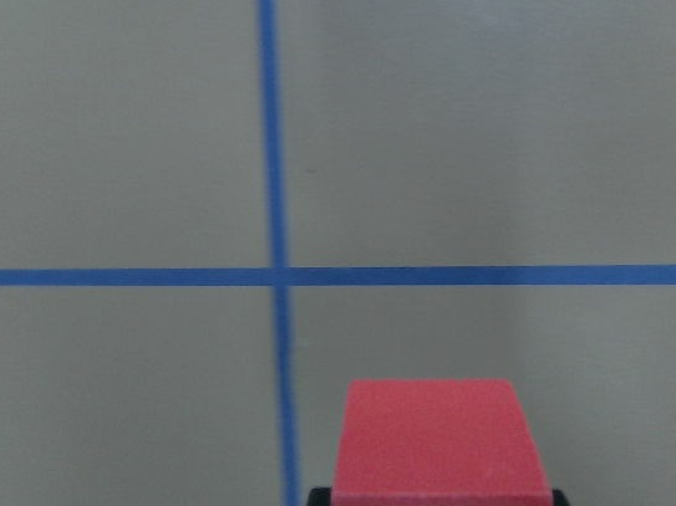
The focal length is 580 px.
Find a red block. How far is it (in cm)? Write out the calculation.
Pixel: (425, 443)
Edges: (340, 442), (533, 442)
Size in the image = 533 - 340 = 193 px
Real size ~ 4.6 cm
Distance = focal length * real size / size in the image = 580 * 4.6 / 193 = 13.8 cm
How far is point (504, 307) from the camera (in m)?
0.300
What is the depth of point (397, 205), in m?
0.307
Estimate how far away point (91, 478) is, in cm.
34.1
